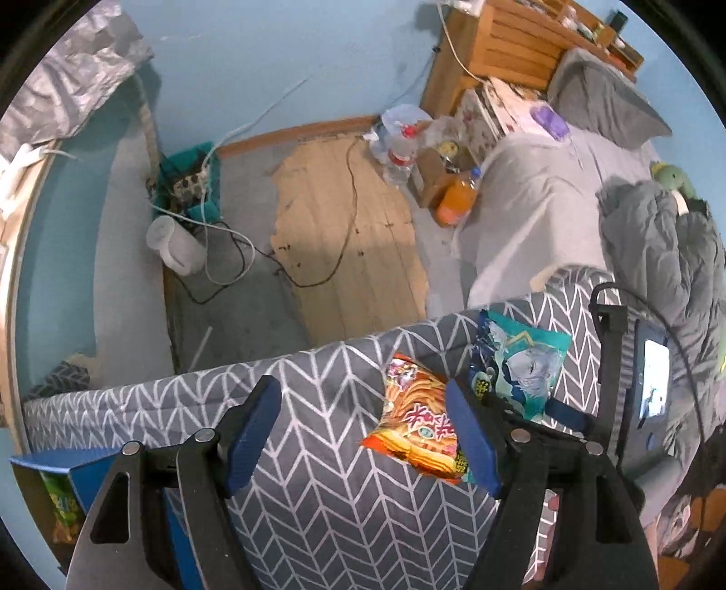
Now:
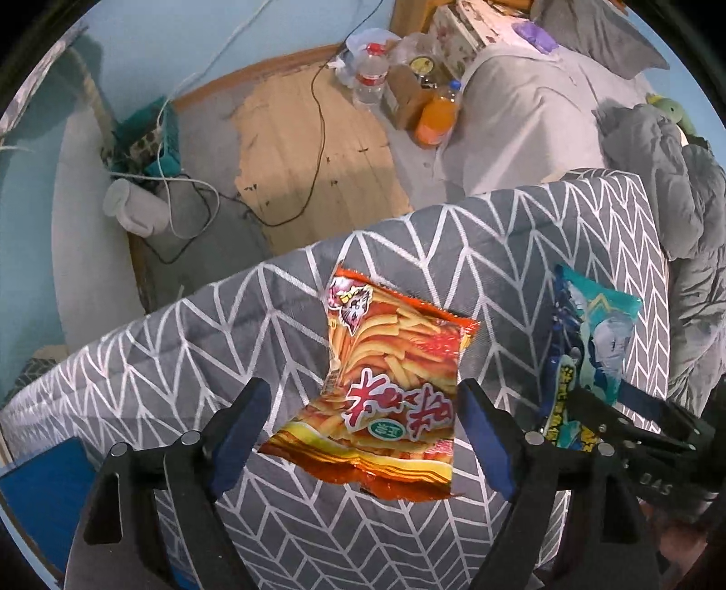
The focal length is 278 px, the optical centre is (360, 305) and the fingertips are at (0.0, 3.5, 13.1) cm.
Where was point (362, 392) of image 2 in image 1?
[415, 413]
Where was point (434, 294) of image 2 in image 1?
[446, 370]
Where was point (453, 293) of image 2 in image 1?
[457, 371]
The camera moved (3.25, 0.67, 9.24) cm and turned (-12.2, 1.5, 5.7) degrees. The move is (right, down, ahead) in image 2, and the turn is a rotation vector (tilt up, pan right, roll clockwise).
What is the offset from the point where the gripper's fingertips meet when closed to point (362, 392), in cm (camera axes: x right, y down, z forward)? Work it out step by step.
Same point in image 1: (415, 413)
Lens distortion: too large to triangulate
Depth ≈ 9.1 cm
Right of the camera = (x - centre x) · depth / focal length = (362 - 360) · 9.1 / 278 = 0.1 cm
Down from the camera = (y - centre y) · depth / focal length = (392 - 305) · 9.1 / 278 = 2.8 cm
Offset = (right, down, depth) - fingertips = (0.1, 2.8, 9.1) - (0.0, 3.5, 13.1) = (0.1, -0.7, -4.0) cm
Between the fingers? maybe
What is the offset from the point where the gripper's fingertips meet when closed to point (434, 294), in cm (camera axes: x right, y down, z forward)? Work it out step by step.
Same point in image 1: (446, 370)
Lens distortion: small
Corrected for the turn = (446, 370) rotated by (12.2, -1.5, -5.7) degrees = (439, 301)
Parallax in y = 301 - 294 = 7 px, too small to triangulate
Depth ≈ 14.0 cm
Right of the camera = (x - centre x) · depth / focal length = (434 - 360) · 14.0 / 278 = 3.7 cm
Down from the camera = (y - centre y) · depth / focal length = (294 - 305) · 14.0 / 278 = -0.6 cm
Offset = (right, down, depth) - fingertips = (3.7, -0.6, 14.0) - (0.0, 3.5, 13.1) = (3.7, -4.1, 0.9) cm
Between the fingers? no
